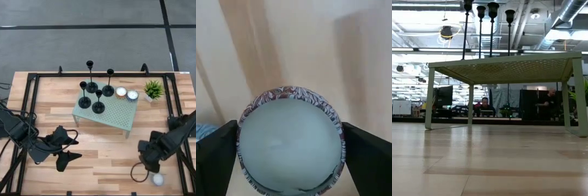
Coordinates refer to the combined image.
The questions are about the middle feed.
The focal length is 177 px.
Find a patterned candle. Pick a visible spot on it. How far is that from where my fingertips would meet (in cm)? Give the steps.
Where the fingertips would meet: at (289, 128), depth ≈ 10.9 cm
Patterned candle: at (288, 146), depth ≈ 9.2 cm
Ahead = object depth − fingertip depth = 9.2 − 10.9 = -1.7 cm
Right of the fingertips ≈ -0.2 cm
Down from the fingertips ≈ 0.6 cm
Straight-line distance = √(ahead² + right² + down²) = √((-1.7)² + (-0.2)² + 0.6²) = 1.8 cm
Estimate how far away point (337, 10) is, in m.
0.143
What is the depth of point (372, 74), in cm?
15.9
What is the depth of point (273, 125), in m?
0.092
